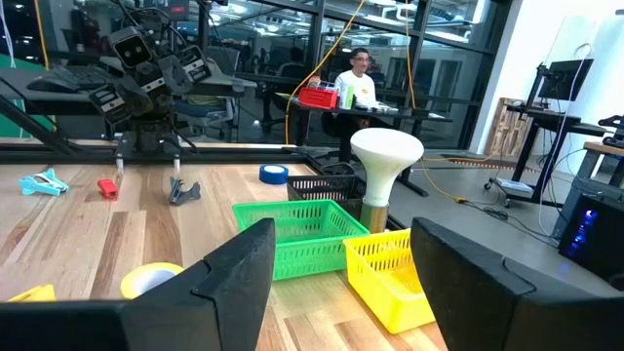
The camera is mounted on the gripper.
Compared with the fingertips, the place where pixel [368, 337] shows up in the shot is lower.
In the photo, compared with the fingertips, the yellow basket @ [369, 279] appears lower.
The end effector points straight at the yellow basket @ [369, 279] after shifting 2 inches right and 7 inches down.
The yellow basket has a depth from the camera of 13 inches.
